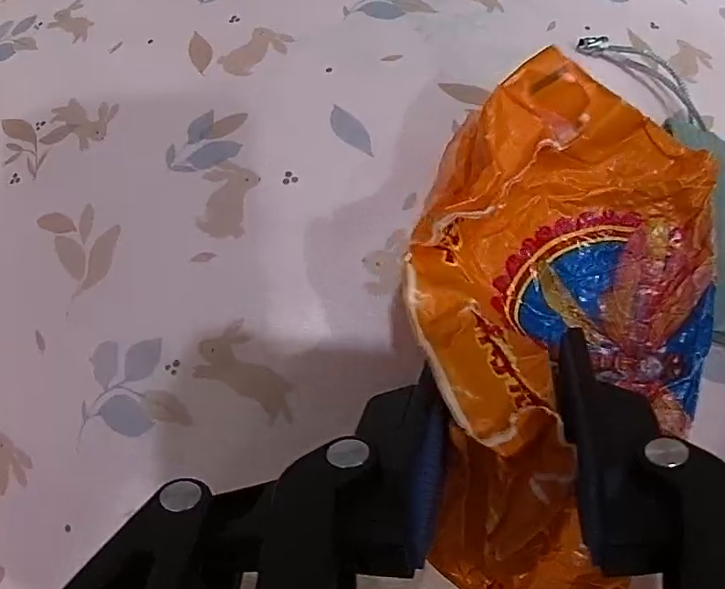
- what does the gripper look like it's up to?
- It seems to be grasping or handling a crumpled orange plastic bag.
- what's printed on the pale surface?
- Rabbits, leaf sprigs and small dots
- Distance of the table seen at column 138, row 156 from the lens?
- Looks like 16.3 centimetres.
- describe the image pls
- A black two-jaw gripper is at a crumpled orange plastic bag with a blue and red design, on a pale pink surface patterned with rabbits and leaves, with a grey cord and part of a greenish item at the right.
